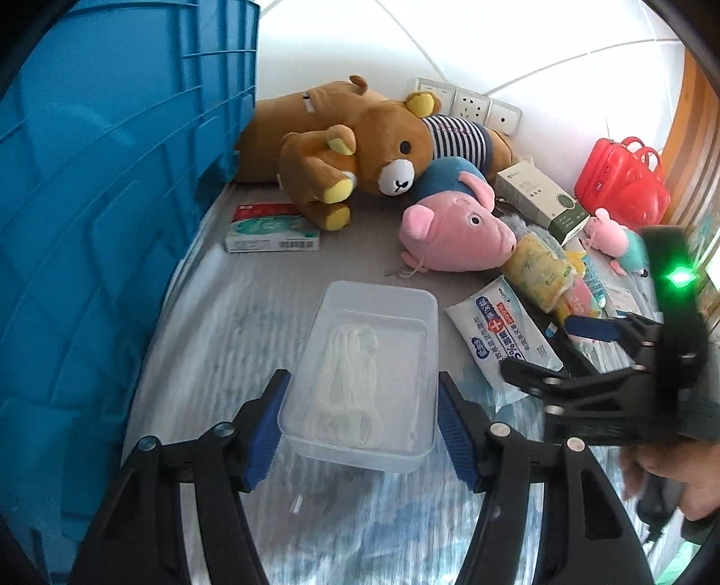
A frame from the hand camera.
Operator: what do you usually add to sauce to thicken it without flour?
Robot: Cornstarch mixed with cold water
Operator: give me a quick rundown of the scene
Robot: A gripper is holding a clear plastic container with a pale coiled cord-like item inside, over a surface covered with a light sheet. Plush toys, boxes and packets are piled towards the back by a wall with outlets, and a big plastic piece stands on the left. On the right, a hand is holding another black gripper-like device with a lit green light.
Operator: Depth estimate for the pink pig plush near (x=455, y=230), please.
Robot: Approx. 24 centimetres
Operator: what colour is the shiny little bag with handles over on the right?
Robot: The bag is red.
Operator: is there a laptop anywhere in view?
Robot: No, there's no laptop in view.
